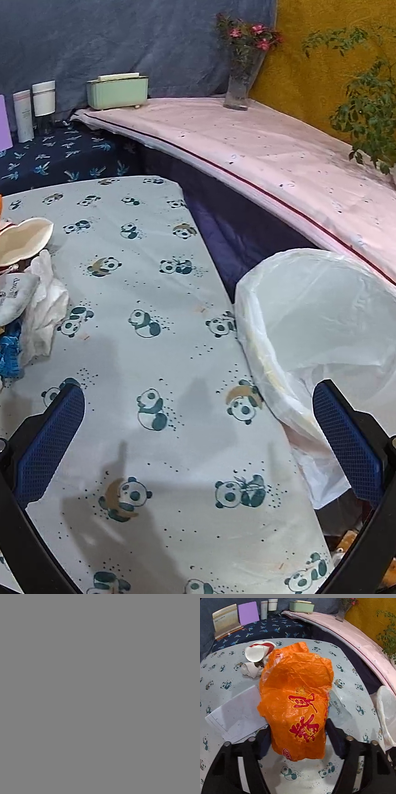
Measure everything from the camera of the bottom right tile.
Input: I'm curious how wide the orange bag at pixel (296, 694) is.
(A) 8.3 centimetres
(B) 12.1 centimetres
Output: A
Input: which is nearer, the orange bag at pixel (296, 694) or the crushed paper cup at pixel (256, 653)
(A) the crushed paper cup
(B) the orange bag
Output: B
